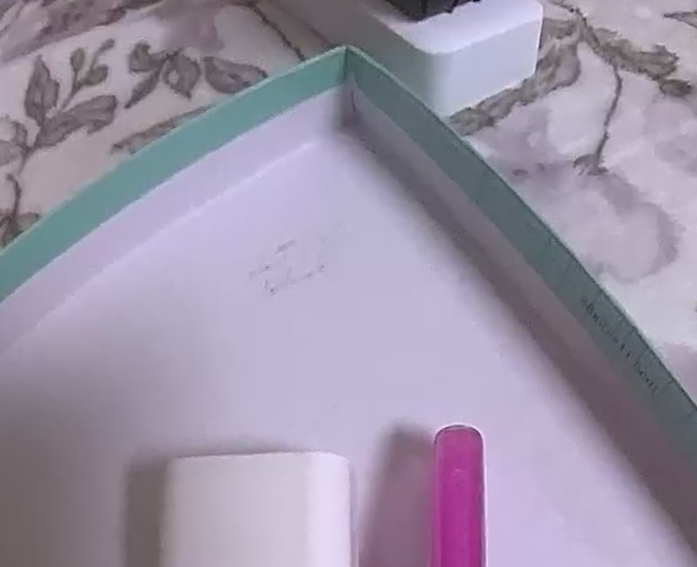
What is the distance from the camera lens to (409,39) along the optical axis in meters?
0.190

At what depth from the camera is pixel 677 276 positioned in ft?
0.551

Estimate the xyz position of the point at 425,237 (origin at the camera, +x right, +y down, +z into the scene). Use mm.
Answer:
(21, -13, 181)

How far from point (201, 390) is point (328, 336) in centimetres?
3.6

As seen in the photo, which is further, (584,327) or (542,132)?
(542,132)

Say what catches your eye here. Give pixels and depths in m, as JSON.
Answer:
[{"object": "pink tube", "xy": [456, 558], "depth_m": 0.117}, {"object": "charger", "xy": [259, 560], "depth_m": 0.117}]

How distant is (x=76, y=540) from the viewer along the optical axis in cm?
15.1

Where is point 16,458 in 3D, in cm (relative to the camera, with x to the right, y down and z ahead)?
(-9.7, 4.2, 16.7)

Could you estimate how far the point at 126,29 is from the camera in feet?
0.833

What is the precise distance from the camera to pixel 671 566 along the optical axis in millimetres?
127

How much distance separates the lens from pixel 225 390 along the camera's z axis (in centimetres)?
16.6

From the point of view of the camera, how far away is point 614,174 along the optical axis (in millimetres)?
189

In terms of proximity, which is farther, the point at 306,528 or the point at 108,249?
the point at 108,249

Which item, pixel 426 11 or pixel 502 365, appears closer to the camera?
pixel 502 365

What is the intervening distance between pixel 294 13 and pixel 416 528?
0.200m

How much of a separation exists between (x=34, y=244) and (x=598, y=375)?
0.507 feet

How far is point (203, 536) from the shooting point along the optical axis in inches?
4.73

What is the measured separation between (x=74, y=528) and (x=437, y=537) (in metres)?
0.098
